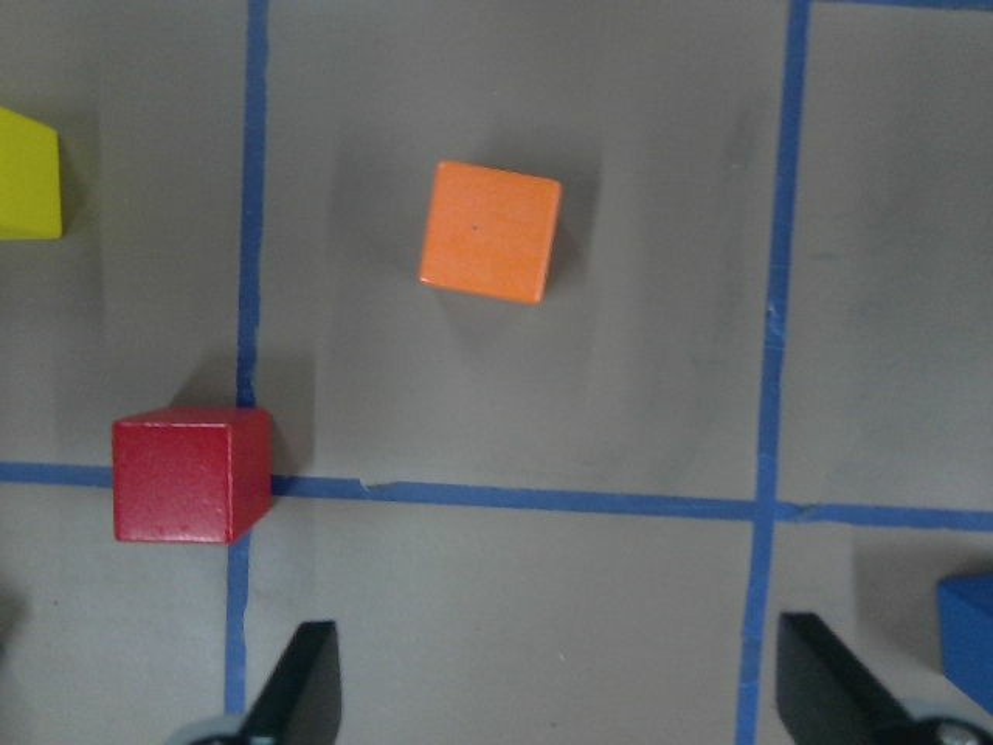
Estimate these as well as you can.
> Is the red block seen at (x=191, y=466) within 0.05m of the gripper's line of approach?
no
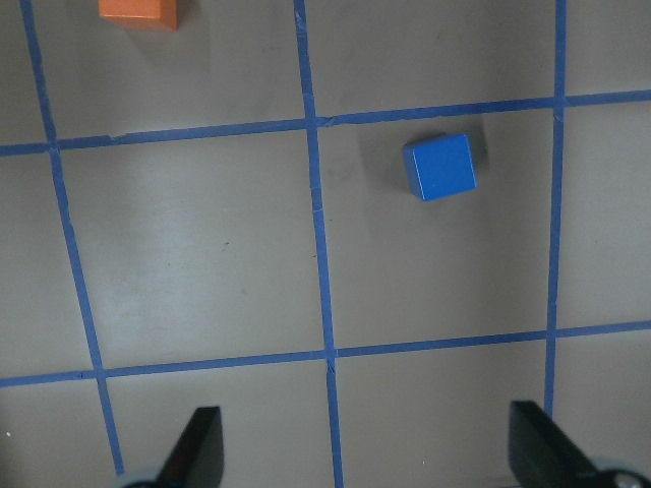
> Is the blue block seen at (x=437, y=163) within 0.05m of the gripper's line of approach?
no
